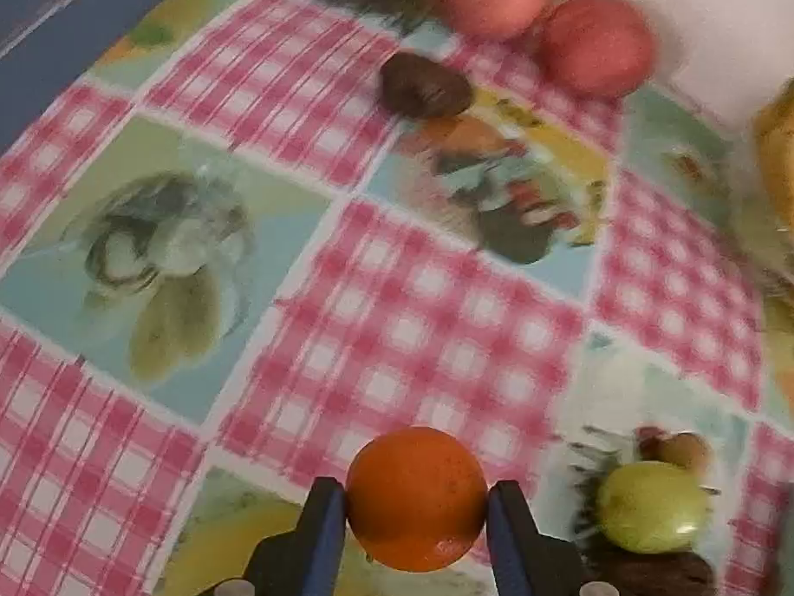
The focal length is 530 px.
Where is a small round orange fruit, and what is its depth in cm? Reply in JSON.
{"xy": [417, 491], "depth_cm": 11.7}
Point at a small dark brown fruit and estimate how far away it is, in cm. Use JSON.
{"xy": [422, 88], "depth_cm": 22.9}
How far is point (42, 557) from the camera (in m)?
0.148
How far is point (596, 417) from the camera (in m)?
0.229
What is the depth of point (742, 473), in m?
0.242
